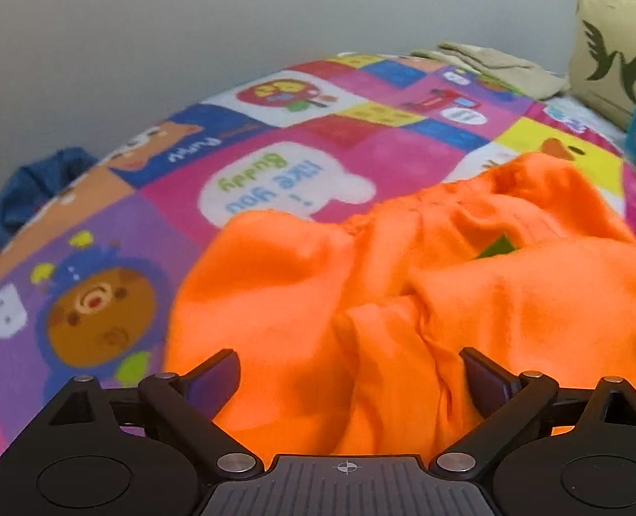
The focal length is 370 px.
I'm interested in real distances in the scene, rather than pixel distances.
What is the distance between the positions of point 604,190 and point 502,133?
0.16 metres

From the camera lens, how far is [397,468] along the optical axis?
58mm

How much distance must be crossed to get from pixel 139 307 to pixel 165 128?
0.29m

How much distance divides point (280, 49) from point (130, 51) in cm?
36.7

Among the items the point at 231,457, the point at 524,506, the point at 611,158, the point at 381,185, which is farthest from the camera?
the point at 611,158

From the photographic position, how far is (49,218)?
27.4cm

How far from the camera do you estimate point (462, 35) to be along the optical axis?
0.99 metres

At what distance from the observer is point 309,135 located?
39.5 centimetres

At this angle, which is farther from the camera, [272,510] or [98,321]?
[98,321]

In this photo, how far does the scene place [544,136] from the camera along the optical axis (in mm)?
475

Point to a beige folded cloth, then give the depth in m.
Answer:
(490, 60), 0.669 m

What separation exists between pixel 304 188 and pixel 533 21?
1.37m

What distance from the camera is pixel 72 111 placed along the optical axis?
2.226 feet

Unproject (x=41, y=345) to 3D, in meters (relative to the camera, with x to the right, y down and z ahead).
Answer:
(-0.178, 0.053, 0.184)

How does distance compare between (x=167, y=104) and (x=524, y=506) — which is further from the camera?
(x=167, y=104)

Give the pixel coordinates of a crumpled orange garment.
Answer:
(495, 294)

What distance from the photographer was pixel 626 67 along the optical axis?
0.56m

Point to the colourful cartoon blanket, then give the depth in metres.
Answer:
[295,175], 0.332 metres

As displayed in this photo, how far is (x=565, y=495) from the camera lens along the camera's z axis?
0.140 ft

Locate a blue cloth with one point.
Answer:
[31,190]

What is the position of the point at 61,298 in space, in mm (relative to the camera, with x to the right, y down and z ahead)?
(-178, 27, 212)
